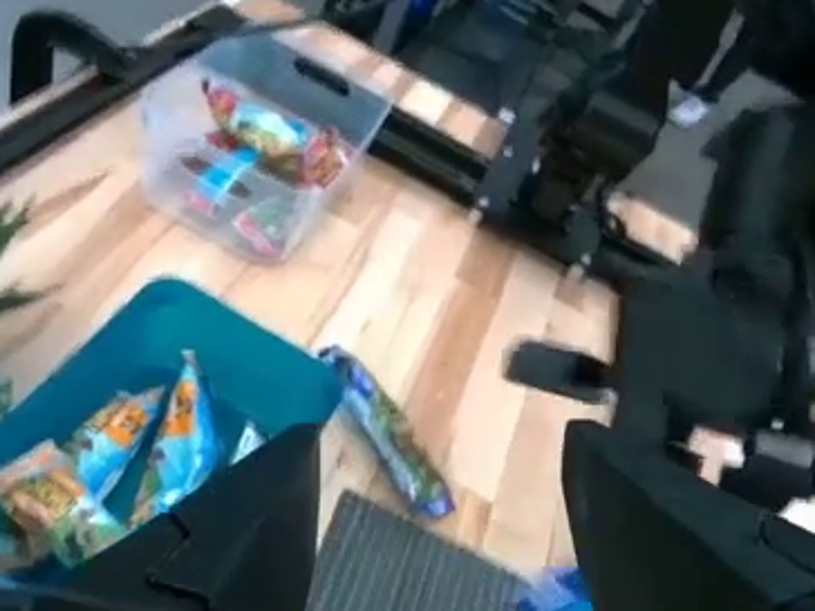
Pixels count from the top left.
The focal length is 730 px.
[INFO] fingers to the blue bin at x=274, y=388 forward along the tool axis: 11.7 inches.
[INFO] L/R of the blue bin w.r.t. gripper: Left.
